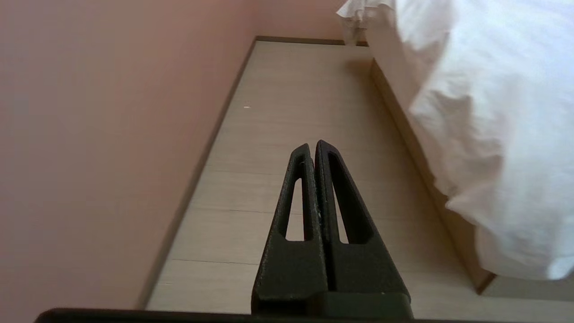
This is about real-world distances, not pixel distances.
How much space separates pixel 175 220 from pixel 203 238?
10.4 centimetres

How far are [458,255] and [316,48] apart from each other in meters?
1.930

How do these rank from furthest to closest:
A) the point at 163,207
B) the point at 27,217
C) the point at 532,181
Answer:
the point at 163,207 > the point at 532,181 > the point at 27,217

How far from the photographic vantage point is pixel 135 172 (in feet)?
2.177

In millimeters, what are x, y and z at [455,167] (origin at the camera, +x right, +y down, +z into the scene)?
(300, 4, 524)

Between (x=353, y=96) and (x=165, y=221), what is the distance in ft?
4.111

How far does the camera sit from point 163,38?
77.0 cm

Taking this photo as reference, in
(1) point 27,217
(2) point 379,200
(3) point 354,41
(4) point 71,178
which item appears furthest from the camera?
(3) point 354,41

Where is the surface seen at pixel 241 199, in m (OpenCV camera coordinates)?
(-0.167, 0.123, 1.039)

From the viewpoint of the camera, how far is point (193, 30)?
39.35 inches

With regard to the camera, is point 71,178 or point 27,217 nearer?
point 27,217

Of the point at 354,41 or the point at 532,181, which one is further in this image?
the point at 354,41

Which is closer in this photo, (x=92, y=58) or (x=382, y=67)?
(x=92, y=58)

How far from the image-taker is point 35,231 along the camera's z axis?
0.404 meters

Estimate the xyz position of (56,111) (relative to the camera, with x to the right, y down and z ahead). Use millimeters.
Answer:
(-344, -79, 431)

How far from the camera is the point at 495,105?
18.08 inches

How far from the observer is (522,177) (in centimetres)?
43.0

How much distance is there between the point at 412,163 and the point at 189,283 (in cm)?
96.2

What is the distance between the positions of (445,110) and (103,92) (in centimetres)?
62.4

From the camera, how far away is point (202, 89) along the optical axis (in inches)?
44.54

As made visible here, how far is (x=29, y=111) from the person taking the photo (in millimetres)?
387

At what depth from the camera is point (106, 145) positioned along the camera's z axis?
55.1 centimetres

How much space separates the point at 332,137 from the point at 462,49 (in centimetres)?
83.7
